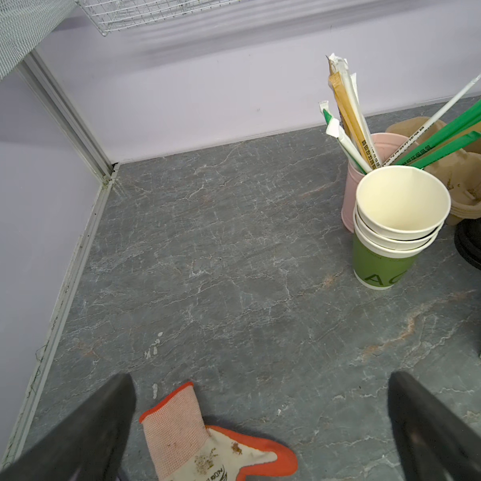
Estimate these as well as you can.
side-to-side offset of the glove at pixel (197, 451) from fingertips
=> About 5.9 centimeters to the left, I think.
which way in the cam pic up or down so the jaws face the glove at pixel (197, 451)
=> Shift down.
What forward advance puts the fingertips level with the glove at pixel (197, 451)?
=> 9.7 centimeters from the fingertips.
